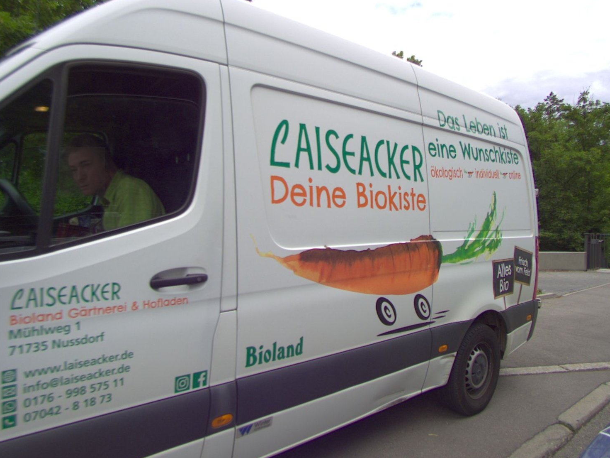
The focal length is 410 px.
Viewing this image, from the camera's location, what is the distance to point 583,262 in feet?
50.8

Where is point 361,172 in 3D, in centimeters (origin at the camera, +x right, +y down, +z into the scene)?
(33, -32, 242)

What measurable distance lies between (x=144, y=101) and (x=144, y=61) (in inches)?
7.3

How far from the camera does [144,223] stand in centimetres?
158

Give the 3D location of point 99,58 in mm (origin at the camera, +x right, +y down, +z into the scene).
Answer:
(-777, -618, 1512)

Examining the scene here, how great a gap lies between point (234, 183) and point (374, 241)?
3.13 feet

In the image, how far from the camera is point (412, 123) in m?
2.82

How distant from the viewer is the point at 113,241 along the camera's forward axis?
145cm

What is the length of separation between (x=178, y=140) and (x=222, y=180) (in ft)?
0.89

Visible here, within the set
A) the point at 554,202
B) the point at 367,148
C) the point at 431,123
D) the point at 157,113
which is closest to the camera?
the point at 157,113

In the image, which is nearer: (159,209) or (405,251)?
(159,209)

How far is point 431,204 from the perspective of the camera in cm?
287

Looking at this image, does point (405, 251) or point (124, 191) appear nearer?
point (124, 191)

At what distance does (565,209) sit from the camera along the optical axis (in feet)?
69.6

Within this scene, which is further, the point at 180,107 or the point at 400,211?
the point at 400,211

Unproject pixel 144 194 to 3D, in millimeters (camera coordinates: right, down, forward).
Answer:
(-639, -131, 1607)

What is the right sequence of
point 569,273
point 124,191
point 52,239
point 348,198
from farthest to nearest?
point 569,273 → point 348,198 → point 124,191 → point 52,239

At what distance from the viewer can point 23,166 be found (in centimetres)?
142

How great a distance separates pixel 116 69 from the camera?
1.65 metres

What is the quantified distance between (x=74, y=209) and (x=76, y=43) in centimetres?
59

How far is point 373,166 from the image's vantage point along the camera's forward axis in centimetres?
251

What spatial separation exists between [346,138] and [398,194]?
0.58m

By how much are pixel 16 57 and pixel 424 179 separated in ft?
7.68
